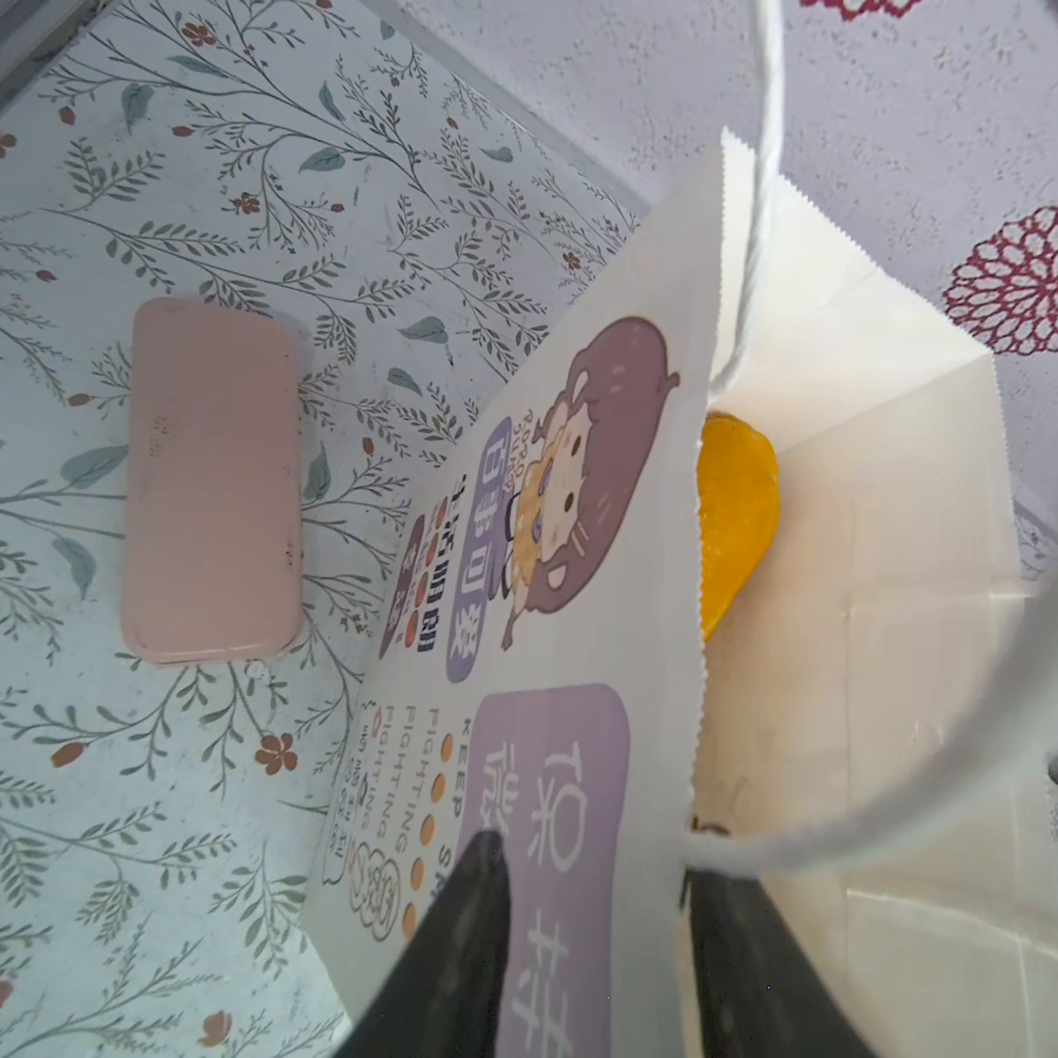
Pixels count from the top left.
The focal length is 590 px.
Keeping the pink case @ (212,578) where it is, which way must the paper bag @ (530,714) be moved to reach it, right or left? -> left
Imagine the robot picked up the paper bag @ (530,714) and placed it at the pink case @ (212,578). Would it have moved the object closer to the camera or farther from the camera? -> farther
